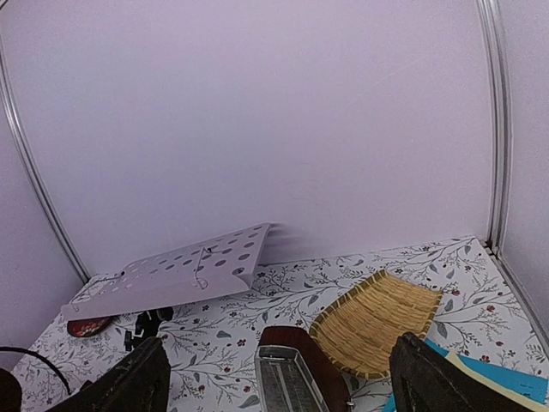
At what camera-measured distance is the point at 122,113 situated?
57.2 centimetres

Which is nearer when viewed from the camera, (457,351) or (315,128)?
(457,351)

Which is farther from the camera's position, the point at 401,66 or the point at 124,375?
the point at 401,66

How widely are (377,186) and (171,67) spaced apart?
1.559 ft

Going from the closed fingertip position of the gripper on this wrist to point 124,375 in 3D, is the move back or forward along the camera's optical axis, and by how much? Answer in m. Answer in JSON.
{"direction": "back", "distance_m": 0.029}

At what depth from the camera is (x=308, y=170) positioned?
1.845 ft

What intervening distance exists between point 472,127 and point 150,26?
667mm

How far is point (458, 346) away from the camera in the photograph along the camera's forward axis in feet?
1.117

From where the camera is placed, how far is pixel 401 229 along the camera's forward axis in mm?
582

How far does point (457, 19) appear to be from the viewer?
380 millimetres

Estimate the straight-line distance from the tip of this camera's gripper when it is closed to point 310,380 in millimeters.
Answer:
162

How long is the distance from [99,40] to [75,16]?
117 millimetres

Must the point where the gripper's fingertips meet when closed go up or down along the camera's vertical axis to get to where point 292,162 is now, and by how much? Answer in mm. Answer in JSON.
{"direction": "up", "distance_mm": 133}

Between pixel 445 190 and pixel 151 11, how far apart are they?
700mm

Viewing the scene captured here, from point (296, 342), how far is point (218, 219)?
1.501 ft

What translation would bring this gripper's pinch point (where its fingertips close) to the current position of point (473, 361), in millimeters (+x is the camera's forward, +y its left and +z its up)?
(212, -279, -170)

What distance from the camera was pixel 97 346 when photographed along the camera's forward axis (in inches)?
20.33

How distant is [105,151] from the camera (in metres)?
0.621

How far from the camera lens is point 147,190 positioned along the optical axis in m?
0.646

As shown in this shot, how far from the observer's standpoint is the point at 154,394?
0.079 m

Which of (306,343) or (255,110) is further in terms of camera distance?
(255,110)

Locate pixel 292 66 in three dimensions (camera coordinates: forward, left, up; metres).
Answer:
(0.482, -0.031, 0.246)

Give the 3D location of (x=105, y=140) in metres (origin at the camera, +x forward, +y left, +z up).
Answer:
(0.608, 0.409, 0.154)

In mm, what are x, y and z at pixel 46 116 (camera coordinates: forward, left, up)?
(605, 628, 242)

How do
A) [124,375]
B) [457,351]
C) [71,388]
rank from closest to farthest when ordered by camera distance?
1. [124,375]
2. [457,351]
3. [71,388]

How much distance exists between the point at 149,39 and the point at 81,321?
687 mm

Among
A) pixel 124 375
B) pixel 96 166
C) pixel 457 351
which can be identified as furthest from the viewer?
pixel 96 166
